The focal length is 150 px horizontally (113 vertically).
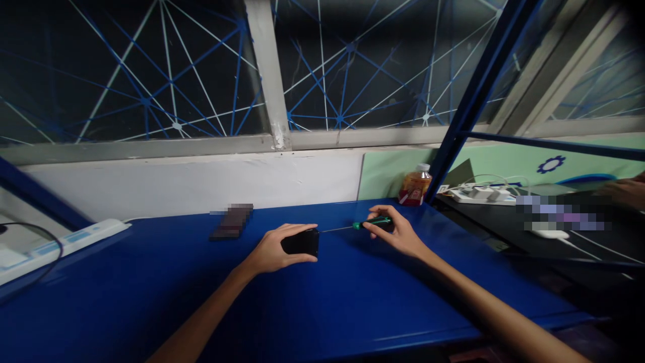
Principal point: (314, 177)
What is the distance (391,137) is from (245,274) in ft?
2.054

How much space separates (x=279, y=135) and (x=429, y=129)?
52.8 centimetres

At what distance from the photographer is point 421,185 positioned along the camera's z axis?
1.490ft

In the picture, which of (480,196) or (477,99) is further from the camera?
(480,196)

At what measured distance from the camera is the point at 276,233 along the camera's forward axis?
28.2 cm

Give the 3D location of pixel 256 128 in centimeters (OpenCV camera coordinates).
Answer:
(-17.5, -19.8, 46.9)

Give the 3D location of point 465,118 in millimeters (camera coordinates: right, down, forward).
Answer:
(382, -197, 391)

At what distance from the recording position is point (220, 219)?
43.7 cm

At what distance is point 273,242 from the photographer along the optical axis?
0.271 meters

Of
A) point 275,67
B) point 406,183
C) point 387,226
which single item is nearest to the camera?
point 387,226

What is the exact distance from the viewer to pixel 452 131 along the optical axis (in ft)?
1.359

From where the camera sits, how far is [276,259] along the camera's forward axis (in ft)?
0.826

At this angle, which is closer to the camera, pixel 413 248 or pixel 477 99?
pixel 413 248

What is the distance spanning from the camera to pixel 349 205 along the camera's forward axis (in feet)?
1.896

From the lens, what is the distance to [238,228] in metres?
0.429

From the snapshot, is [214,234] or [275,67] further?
[214,234]

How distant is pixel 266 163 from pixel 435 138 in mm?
608

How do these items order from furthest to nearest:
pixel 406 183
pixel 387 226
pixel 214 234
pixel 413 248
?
1. pixel 406 183
2. pixel 214 234
3. pixel 387 226
4. pixel 413 248

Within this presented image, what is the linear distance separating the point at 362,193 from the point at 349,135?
27.3 centimetres

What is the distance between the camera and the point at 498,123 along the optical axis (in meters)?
0.556

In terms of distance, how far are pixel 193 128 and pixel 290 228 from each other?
0.464m

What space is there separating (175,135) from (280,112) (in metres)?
0.321

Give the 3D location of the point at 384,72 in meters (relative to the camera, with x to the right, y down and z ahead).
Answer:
(0.201, -0.396, 0.442)
